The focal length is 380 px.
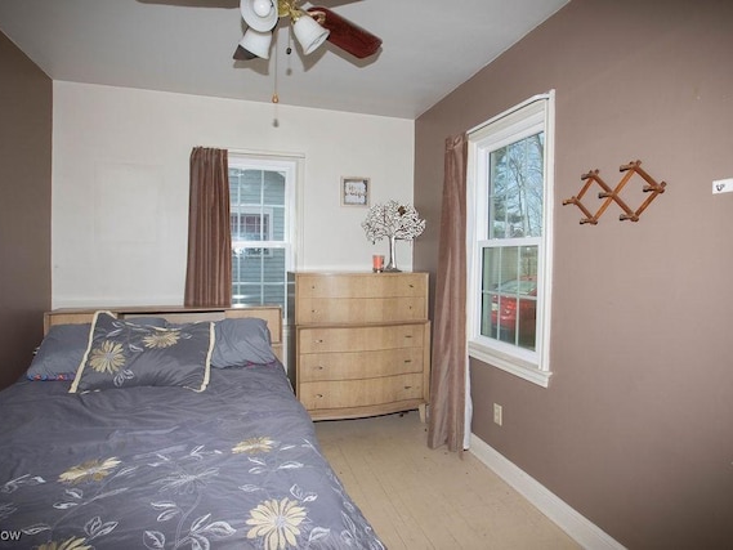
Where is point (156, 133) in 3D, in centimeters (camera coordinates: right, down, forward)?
(-165, -111, 299)

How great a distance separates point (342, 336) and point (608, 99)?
2.08 m

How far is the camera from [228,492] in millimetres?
1060

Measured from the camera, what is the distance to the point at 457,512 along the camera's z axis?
2.01 meters

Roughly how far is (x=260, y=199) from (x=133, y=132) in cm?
106

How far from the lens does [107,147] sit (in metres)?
2.90

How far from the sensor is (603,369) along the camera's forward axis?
1.72m

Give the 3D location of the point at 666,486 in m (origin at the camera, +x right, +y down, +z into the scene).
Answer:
(1.12, 0.79, 1.45)

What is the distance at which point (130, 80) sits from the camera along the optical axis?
280cm

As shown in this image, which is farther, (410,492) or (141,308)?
(141,308)

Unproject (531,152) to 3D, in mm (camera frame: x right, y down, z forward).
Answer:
(980, -728, 2296)

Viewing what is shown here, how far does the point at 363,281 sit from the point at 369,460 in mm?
1236

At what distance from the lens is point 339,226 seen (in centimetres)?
343

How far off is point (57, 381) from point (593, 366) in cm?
265

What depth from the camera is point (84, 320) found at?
2609mm

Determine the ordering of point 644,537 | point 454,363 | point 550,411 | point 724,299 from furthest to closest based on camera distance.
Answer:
point 454,363 > point 550,411 > point 644,537 > point 724,299

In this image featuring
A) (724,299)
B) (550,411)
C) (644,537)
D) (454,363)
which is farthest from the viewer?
(454,363)

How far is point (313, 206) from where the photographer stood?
3.36m

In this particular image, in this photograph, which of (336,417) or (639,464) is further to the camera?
(336,417)

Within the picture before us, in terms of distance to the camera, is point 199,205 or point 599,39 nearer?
point 599,39

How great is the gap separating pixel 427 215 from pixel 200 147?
1.94m

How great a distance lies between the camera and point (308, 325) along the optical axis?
2.80m

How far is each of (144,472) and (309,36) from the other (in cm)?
164
